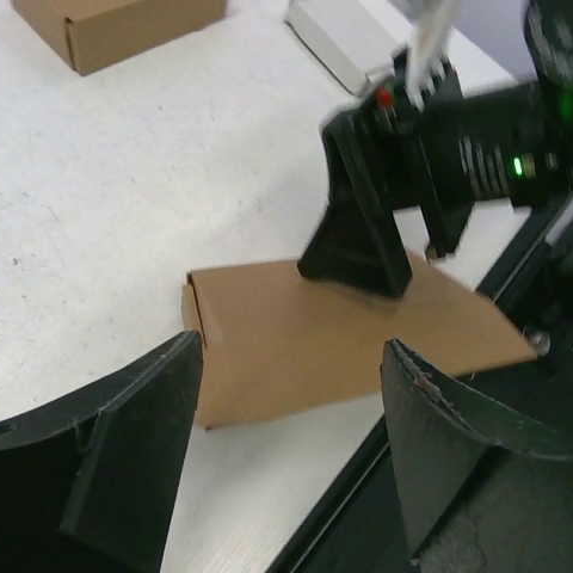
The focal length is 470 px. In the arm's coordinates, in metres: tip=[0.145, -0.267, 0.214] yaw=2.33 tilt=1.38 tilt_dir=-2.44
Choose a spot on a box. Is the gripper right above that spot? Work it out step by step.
Box: at (94, 35)
Where the gripper would land: (246, 399)
Error right in the picture ≈ -0.139 m
Error up in the picture ≈ 0.320 m
Picture right, in the arm's axes = (cos(yaw), sin(yaw)) = (cos(2.33), sin(2.33)) = (-0.688, 0.725)
Picture up, in the arm's axes = (-sin(yaw), cos(yaw)) = (-0.725, -0.688)
Move = error right · picture right + error up · picture up = -0.139 · (-0.688, 0.725) + 0.320 · (-0.725, -0.688) = (-0.136, -0.321) m
Target = tip + move = (0.145, -0.267) + (-0.136, -0.321) = (0.009, -0.588) m
Distance to move = √((-0.136)² + (-0.321)²) = 0.349 m
Lined up (within 0.02 m)? 0.349 ≥ 0.02, so no
